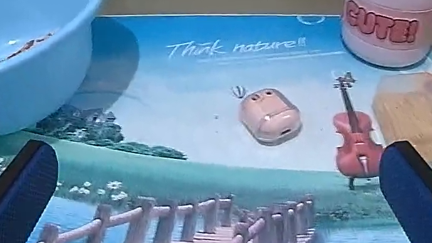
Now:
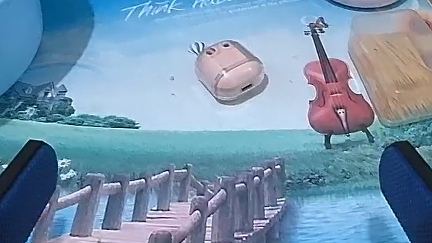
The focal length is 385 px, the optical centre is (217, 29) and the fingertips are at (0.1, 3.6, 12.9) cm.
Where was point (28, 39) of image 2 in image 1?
[78, 65]
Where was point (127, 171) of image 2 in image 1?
[176, 197]
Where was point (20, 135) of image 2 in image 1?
[68, 155]
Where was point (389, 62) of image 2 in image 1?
[406, 118]
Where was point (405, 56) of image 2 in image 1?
[420, 114]
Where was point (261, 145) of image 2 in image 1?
[295, 183]
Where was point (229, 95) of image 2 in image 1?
[269, 137]
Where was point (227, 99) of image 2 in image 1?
[267, 141]
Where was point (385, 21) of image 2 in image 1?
[405, 80]
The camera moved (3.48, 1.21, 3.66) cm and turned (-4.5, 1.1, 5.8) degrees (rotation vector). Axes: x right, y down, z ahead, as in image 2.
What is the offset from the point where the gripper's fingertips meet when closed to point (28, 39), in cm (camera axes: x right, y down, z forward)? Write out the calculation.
Match in image 1: (78, 65)
Lens distortion: too large to triangulate
Depth ≈ 31.5 cm
Right of the camera ≈ -17.0 cm
Down from the camera ≈ 0.8 cm
From the fingertips = (right, down, depth) − fingertips = (-17.0, 0.8, 31.5) − (0.1, 3.6, 12.9) = (-17.1, -2.8, 18.6) cm
Would closing now pinch that exact spot? no
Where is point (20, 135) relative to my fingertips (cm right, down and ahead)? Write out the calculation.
Match in image 1: (68, 155)
Lens distortion: too large to triangulate
Depth ≈ 26.8 cm
Right of the camera ≈ -15.7 cm
Down from the camera ≈ 8.4 cm
From the fingertips = (right, down, depth) − fingertips = (-15.7, 8.4, 26.8) − (0.1, 3.6, 12.9) = (-15.8, 4.8, 13.9) cm
Would closing now pinch that exact spot? no
